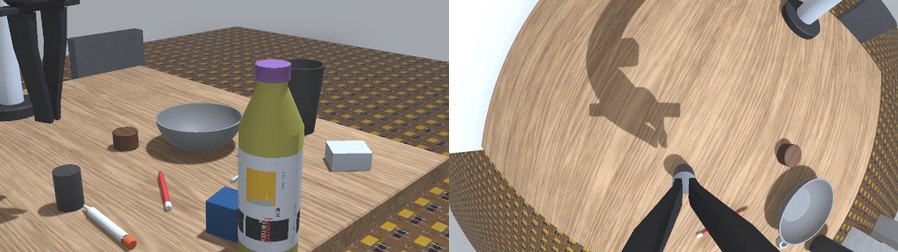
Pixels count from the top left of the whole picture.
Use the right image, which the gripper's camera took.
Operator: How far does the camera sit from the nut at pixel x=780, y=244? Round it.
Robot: The depth is 0.23 metres.
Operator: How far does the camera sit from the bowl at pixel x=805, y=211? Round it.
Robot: The depth is 0.24 metres.
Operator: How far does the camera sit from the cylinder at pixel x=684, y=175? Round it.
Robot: The depth is 0.21 metres.
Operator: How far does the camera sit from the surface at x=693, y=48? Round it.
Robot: The depth is 0.25 metres.
